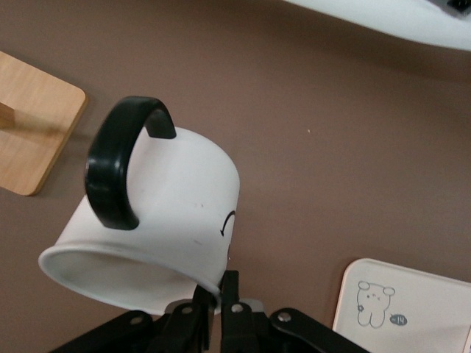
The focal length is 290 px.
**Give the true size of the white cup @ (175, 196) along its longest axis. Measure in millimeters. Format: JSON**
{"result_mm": 113}

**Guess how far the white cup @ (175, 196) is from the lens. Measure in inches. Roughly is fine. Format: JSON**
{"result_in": 5}

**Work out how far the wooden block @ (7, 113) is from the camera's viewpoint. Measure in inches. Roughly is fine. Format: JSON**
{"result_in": 14}

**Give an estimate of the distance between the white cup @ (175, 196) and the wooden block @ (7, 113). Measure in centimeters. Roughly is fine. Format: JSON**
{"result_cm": 36}

